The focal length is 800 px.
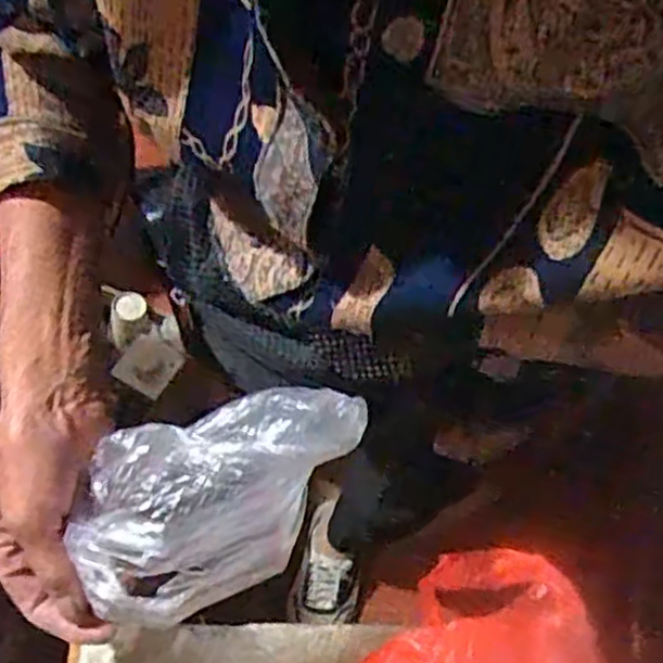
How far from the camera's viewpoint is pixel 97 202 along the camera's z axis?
0.429 meters

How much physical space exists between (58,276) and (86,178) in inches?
2.10

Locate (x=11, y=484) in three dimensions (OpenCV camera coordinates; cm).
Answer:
(-15.2, 7.2, 36.3)

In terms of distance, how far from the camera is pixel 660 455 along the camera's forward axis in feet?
2.084

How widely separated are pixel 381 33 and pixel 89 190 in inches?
9.44

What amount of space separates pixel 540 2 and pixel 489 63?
0.78 inches

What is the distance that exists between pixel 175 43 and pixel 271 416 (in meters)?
0.169

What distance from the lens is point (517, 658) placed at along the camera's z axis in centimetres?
42.8

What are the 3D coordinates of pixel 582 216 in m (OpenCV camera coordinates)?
(0.068, -0.030, 0.238)

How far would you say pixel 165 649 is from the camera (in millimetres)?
435

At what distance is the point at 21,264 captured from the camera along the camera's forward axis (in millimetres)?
407

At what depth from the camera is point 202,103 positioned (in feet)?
1.027

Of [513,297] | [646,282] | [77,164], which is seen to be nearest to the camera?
[646,282]

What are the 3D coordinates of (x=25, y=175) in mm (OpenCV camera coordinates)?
(-154, -76, 409)

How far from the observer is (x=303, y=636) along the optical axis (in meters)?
0.445

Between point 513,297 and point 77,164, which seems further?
point 77,164

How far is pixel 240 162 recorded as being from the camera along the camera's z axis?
1.014ft

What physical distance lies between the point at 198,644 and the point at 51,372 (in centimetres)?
18.1

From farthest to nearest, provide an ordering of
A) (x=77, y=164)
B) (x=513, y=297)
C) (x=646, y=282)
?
(x=77, y=164) → (x=513, y=297) → (x=646, y=282)

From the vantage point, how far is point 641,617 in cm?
60.8
